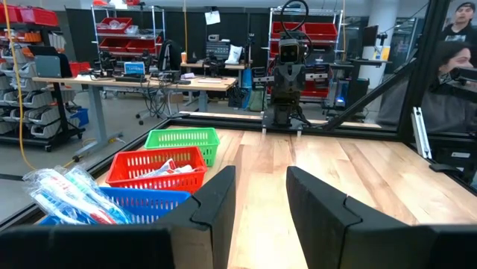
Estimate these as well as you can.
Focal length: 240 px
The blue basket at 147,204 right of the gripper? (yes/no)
no
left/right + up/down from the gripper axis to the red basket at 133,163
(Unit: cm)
left: 21.7 centimeters / down: 14.9 centimeters
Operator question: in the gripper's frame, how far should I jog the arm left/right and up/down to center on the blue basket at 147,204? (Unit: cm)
left: 14.1 centimeters / down: 14.9 centimeters
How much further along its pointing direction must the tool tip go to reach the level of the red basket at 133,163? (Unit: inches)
12.5 inches
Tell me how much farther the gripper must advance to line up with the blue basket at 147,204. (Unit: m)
0.188 meters
